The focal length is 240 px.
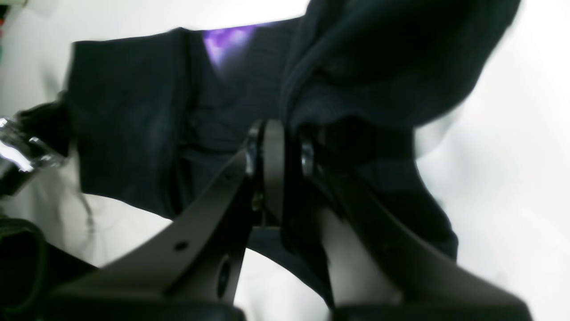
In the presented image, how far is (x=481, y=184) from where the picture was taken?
18.5 centimetres

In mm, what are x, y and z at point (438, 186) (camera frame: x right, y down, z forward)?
(122, 20, 194)

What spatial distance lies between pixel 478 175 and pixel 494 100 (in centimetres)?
5.5

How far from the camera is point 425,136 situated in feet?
0.633

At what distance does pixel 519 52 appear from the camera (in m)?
0.166

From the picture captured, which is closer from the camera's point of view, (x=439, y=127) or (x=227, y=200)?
(x=227, y=200)

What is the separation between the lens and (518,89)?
17.0cm

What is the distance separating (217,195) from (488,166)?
204 millimetres

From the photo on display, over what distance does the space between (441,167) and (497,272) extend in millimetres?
89

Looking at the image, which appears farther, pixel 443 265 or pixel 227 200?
pixel 227 200

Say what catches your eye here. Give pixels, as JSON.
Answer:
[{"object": "cloth", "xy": [378, 71]}]

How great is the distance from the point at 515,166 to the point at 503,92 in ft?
0.176

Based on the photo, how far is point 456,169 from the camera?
0.622 feet

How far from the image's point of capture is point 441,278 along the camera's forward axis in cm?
5.0

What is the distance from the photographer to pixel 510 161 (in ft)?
0.580

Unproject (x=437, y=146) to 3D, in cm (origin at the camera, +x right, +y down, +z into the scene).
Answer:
(12.0, -1.1, 19.2)

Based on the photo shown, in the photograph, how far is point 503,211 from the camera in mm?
181
